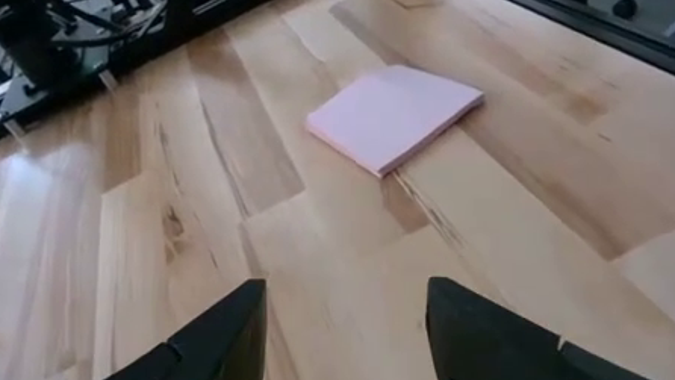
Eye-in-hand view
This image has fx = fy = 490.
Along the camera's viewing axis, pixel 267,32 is 464 mm out.
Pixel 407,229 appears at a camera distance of 236 mm.
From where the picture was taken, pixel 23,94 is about 501 mm away.
